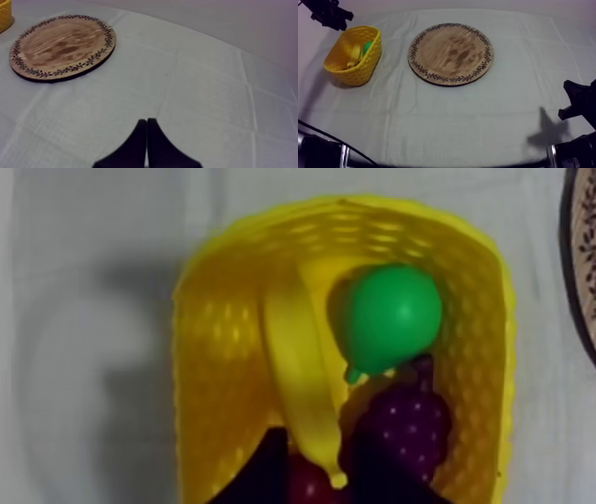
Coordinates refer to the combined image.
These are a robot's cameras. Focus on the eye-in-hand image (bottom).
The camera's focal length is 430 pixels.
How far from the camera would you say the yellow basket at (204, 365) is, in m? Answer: 0.256 meters
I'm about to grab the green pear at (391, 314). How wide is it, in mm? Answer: 70 millimeters
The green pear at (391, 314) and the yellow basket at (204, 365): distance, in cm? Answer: 12.2 centimeters
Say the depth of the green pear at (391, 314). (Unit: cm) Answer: 27.4 centimeters
